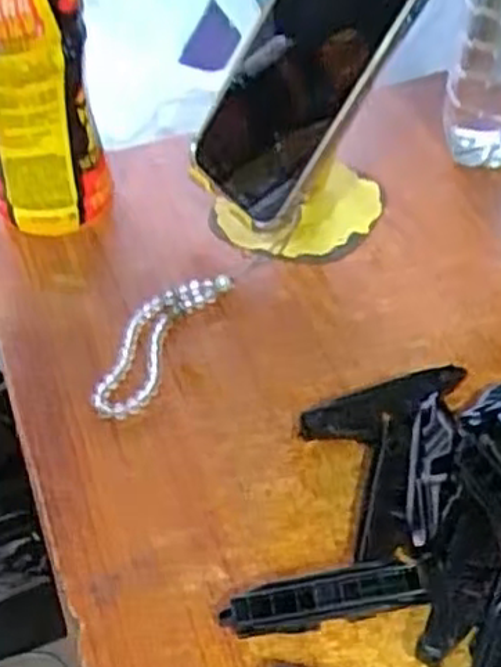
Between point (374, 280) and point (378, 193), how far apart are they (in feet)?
0.231

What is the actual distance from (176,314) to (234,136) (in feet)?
0.614

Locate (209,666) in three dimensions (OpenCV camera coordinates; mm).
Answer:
(-15, 129, 317)

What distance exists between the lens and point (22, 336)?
45.6 centimetres

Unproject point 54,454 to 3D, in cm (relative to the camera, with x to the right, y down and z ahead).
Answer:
(-9.2, 5.7, 39.5)

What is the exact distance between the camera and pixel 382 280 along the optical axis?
479mm

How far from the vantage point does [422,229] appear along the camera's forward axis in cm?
51.5

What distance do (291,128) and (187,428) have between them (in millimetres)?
263

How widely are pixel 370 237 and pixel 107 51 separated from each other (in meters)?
0.469

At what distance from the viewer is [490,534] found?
34.0 centimetres

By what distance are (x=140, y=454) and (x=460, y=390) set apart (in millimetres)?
152

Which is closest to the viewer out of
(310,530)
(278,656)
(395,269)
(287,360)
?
(278,656)

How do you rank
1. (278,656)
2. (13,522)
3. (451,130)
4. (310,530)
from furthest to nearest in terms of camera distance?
(13,522) → (451,130) → (310,530) → (278,656)

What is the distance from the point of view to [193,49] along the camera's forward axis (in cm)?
92.5

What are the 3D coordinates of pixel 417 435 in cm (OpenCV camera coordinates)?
(7.2, 4.6, 37.9)

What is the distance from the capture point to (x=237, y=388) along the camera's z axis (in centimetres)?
42.2

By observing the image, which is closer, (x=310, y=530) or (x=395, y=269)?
(x=310, y=530)

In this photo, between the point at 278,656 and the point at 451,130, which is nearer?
the point at 278,656

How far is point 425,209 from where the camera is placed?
0.527m

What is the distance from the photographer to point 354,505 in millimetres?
368

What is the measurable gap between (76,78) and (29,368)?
15.3 cm

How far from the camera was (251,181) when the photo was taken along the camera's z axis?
22.23 inches

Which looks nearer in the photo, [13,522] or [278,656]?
[278,656]
